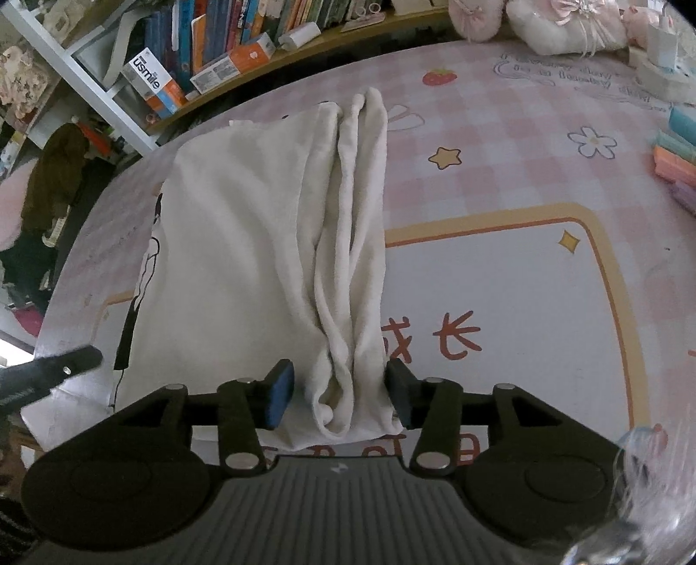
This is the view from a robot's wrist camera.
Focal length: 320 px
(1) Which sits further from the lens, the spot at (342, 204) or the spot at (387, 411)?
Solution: spot at (342, 204)
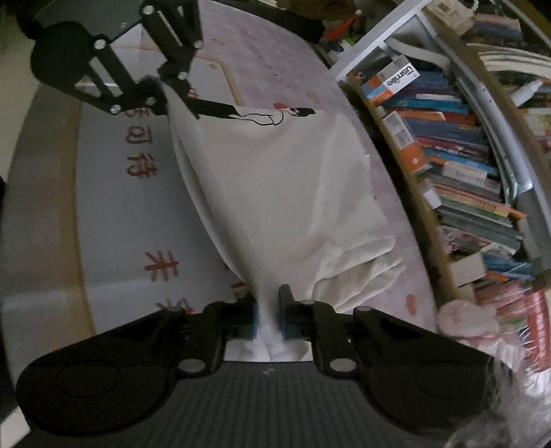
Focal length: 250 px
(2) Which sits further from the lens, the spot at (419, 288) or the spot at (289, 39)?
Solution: spot at (289, 39)
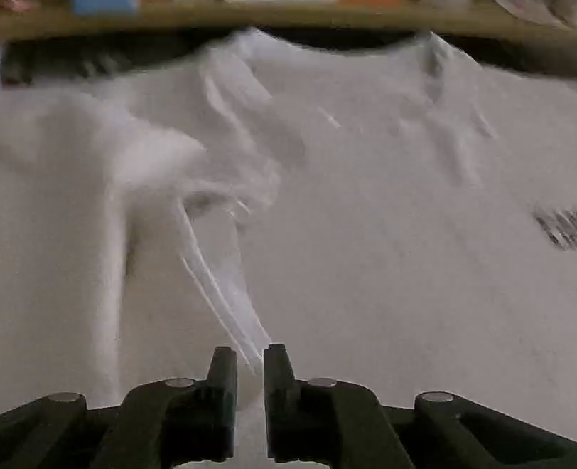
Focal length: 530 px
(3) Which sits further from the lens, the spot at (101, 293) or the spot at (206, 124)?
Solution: spot at (206, 124)
